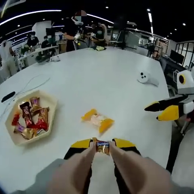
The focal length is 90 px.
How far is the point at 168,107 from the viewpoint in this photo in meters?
0.122

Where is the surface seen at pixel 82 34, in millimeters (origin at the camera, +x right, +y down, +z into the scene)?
(-249, -1019, 1103)

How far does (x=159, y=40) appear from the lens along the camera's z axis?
3.347 m

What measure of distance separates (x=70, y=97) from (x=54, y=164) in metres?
0.260

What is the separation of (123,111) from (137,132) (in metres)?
0.083

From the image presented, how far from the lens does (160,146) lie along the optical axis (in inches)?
6.02

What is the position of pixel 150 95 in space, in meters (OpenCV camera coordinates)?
(0.233, -0.009, 0.322)

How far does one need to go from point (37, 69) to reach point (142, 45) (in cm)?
585.6

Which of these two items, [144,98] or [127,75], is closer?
[144,98]

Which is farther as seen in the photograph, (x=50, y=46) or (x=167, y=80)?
(x=50, y=46)

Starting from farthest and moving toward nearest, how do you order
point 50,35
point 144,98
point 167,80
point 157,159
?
point 50,35 > point 167,80 > point 144,98 > point 157,159

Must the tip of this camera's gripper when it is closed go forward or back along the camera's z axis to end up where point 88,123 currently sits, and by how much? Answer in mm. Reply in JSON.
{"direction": "forward", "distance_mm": 93}

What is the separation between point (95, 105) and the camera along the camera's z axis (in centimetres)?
26.8

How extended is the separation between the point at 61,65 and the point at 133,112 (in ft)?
1.872

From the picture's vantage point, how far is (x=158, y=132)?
18.6cm

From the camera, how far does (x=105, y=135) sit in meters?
0.192

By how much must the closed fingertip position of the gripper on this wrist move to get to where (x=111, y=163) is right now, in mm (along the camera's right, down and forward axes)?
(26, 85, 15)

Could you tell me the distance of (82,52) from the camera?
3.153ft

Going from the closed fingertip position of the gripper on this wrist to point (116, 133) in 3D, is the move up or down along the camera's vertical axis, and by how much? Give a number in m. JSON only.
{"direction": "down", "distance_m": 0.036}

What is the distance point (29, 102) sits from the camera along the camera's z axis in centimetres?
20.7

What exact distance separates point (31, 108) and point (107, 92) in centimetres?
27.4

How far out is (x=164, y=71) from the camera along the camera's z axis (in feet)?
6.148

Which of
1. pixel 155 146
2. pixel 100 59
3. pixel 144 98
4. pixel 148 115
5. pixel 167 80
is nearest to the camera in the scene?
pixel 155 146

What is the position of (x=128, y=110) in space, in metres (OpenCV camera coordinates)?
(0.099, 0.041, 0.256)

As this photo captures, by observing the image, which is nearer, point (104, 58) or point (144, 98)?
point (144, 98)

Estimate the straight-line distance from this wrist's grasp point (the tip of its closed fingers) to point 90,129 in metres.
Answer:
0.087

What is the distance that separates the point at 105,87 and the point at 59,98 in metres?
0.188
